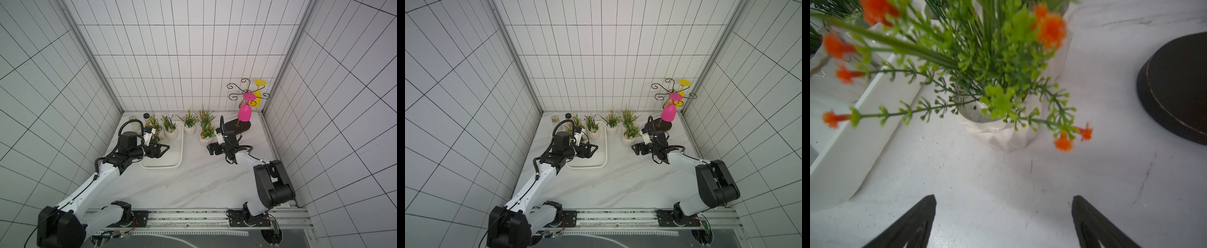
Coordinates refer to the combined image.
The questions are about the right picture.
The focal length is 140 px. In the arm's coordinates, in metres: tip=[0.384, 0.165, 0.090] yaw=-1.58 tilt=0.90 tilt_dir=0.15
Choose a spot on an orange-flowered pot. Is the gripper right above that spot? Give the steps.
Orange-flowered pot: at (1003, 137)
Spot straight below the gripper: (1014, 198)
Offset right in the image ~ -0.002 m
Offset up in the image ~ 0.046 m
Image right, in the arm's axes = (cos(yaw), sin(yaw)) = (cos(-1.58), sin(-1.58)) = (-0.009, -1.000)
Image up, in the arm's axes = (-sin(yaw), cos(yaw)) = (1.000, -0.009)
Move = offset right * image right + offset up * image up = -0.002 * (-0.009, -1.000) + 0.046 * (1.000, -0.009) = (0.046, 0.002) m
Goal = tip + move = (0.384, 0.165) + (0.046, 0.002) = (0.430, 0.167) m
Length of the move = sqrt(0.046**2 + 0.002**2) = 0.046 m
Lined up (within 0.02 m)? 0.046 >= 0.02, so no
